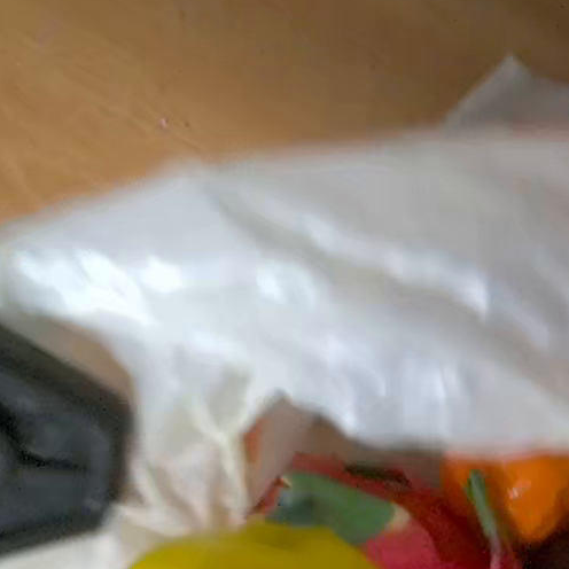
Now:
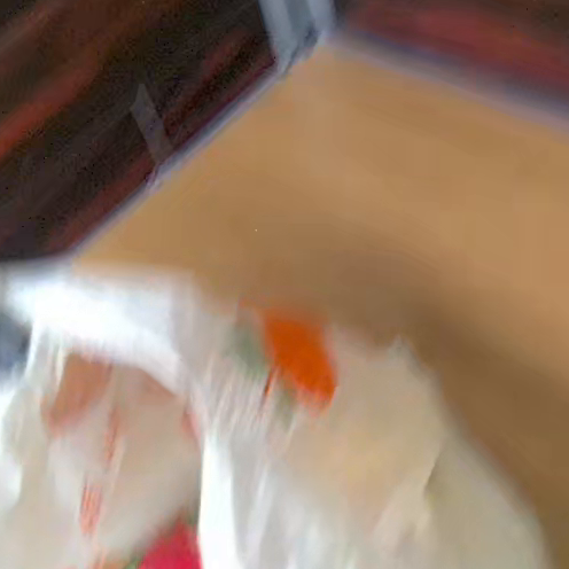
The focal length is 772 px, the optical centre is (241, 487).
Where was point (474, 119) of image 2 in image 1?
out of view
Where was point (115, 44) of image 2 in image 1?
out of view
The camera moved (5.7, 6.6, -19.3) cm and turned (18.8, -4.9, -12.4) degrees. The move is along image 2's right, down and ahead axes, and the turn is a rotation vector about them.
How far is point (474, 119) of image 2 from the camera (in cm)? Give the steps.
Same point in image 1: out of view, so can't triangulate
Estimated depth ≈ 63.1 cm
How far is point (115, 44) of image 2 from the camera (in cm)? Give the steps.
Same point in image 1: out of view, so can't triangulate
Estimated depth ≈ 73.7 cm
